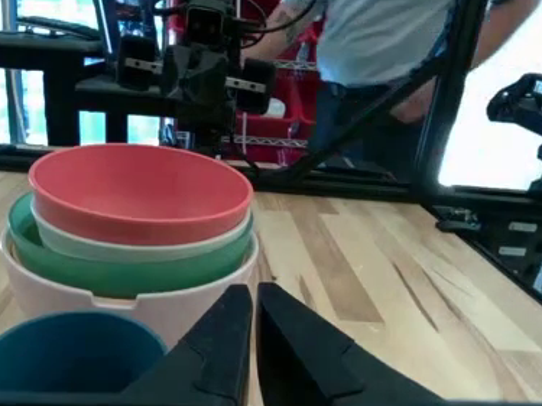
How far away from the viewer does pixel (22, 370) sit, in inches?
8 in.
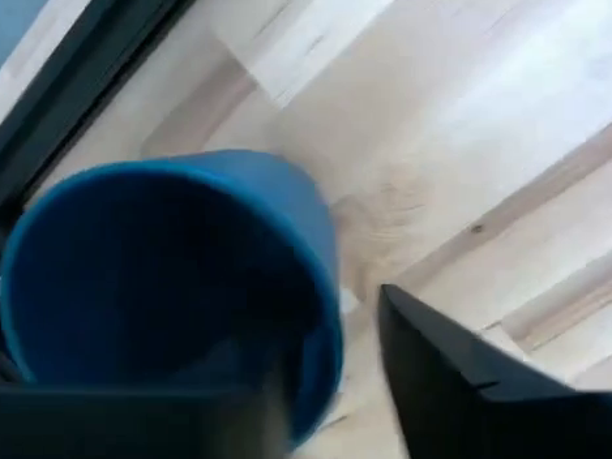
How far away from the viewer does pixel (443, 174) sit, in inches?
7 in.
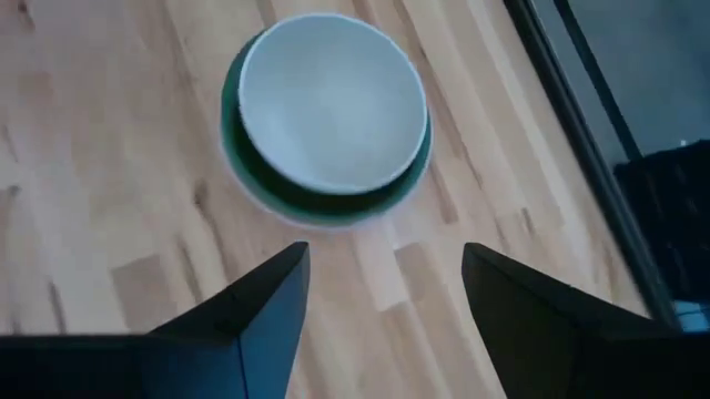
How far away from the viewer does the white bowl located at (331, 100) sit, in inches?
12 in.
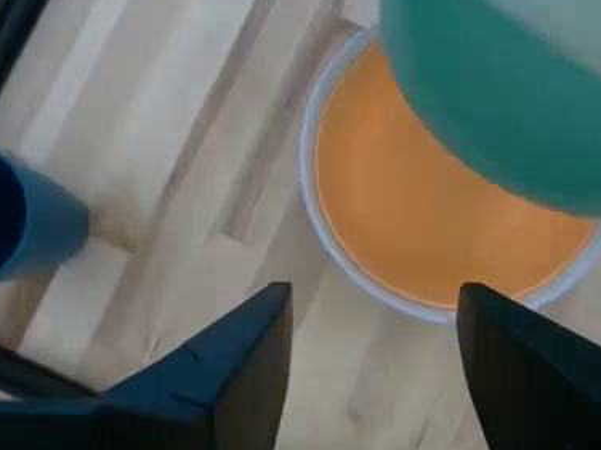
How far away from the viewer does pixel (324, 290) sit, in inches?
15 in.
